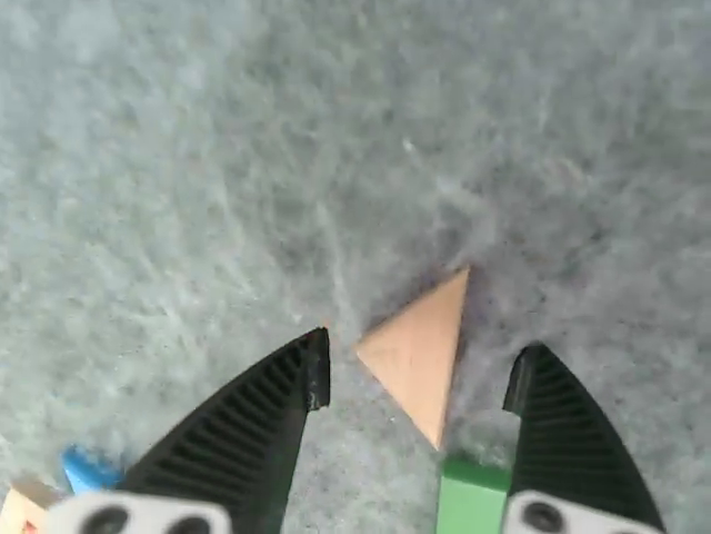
Operator: What's the depth to pixel [593, 126]? (Unit: inches)
Robot: 4.2 in
Operator: Estimate how far pixel [382, 217] lies from the tan triangle seen at [420, 348] in the physical scene. (Unit: inches)
Robot: 1.3 in
Operator: How far are pixel [416, 414] and pixel [469, 357] from each other? (Unit: inches)
Robot: 0.8 in
Operator: What's the camera's distance to the tan triangle seen at [420, 348]? (Unit: inches)
Robot: 5.0 in
Operator: In this picture, how far from the camera is pixel [416, 414]? (Unit: inches)
Robot: 5.2 in
Operator: Depth of pixel [469, 357] from the viewer? (Unit: inches)
Robot: 5.1 in
Operator: Depth to pixel [483, 343], please. (Unit: inches)
Robot: 5.0 in
Operator: Is pixel [173, 393] nearer to the point the photo was taken from than pixel [302, 293]?
Robot: no
